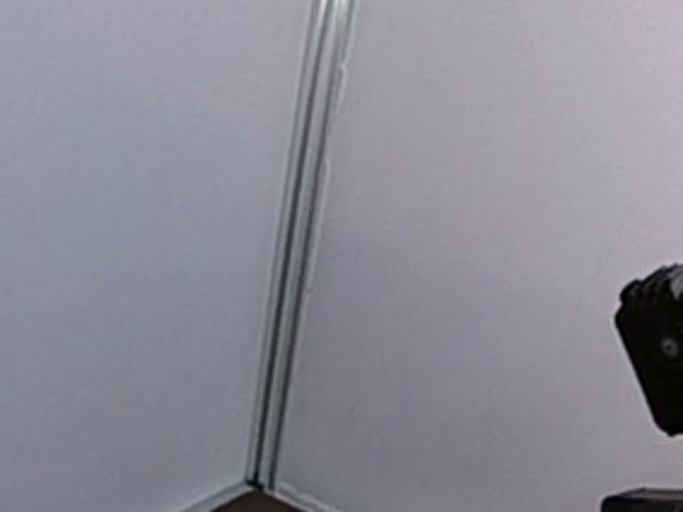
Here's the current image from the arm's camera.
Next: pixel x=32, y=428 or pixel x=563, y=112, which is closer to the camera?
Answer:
pixel x=32, y=428
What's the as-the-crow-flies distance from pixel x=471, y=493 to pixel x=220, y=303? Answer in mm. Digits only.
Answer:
346
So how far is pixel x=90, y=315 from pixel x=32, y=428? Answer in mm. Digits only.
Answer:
115
